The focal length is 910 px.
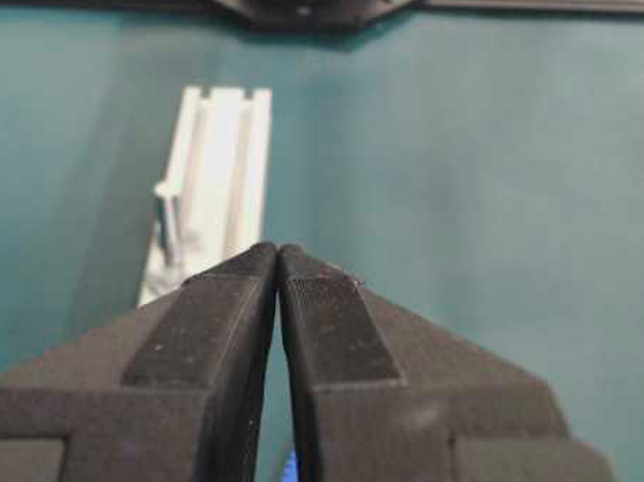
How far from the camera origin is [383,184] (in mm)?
591

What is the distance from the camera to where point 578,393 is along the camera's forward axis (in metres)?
0.448

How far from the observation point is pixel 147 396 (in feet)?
0.307

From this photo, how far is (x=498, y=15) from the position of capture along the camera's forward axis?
0.798 meters

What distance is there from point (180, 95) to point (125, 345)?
0.584m

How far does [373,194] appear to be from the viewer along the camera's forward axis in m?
0.582

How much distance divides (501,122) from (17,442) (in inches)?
23.72

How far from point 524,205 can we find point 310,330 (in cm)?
47.7

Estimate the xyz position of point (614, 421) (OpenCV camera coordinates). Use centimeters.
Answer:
(13.8, 8.5, 43.5)

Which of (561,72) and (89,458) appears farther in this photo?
(561,72)

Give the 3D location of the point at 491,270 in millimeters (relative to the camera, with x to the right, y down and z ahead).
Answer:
(96, 17, 523)

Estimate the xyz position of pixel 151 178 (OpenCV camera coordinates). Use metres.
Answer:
(-0.110, -0.040, 0.585)

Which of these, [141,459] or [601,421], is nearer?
[141,459]

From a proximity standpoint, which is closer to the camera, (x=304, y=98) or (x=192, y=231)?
(x=192, y=231)

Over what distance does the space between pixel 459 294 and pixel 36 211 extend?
263 millimetres

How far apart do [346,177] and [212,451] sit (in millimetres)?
503

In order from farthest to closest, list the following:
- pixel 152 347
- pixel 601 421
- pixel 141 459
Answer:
1. pixel 601 421
2. pixel 152 347
3. pixel 141 459

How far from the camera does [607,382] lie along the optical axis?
0.454 m

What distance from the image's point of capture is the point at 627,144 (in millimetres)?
641

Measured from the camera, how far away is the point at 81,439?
88mm

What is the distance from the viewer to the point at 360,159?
2.011 feet

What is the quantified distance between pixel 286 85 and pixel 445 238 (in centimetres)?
21.6

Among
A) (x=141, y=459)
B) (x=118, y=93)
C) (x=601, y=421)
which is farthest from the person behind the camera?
(x=118, y=93)
